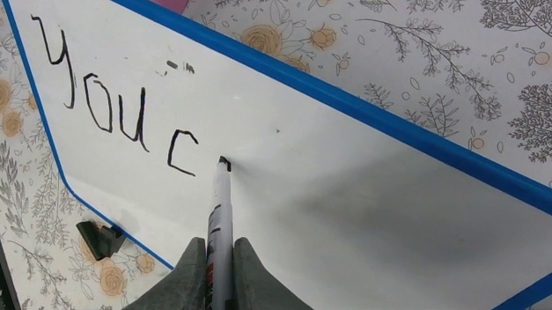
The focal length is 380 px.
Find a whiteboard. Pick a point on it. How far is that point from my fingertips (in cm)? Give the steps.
Where the fingertips would meet: at (220, 246), depth ≈ 14.9 cm
Whiteboard: at (391, 232), depth ≈ 15.7 cm
Forward = object depth − fingertip depth = 15.7 − 14.9 = 0.8 cm
Right of the fingertips ≈ 7.1 cm
Down from the fingertips ≈ -0.5 cm
Total distance = √(forward² + right² + down²) = √(0.8² + 7.1² + (-0.5)²) = 7.2 cm
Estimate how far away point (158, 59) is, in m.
0.175
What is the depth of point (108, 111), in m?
0.227
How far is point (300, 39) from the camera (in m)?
0.325
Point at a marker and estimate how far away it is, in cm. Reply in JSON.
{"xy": [220, 239], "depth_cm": 13.9}
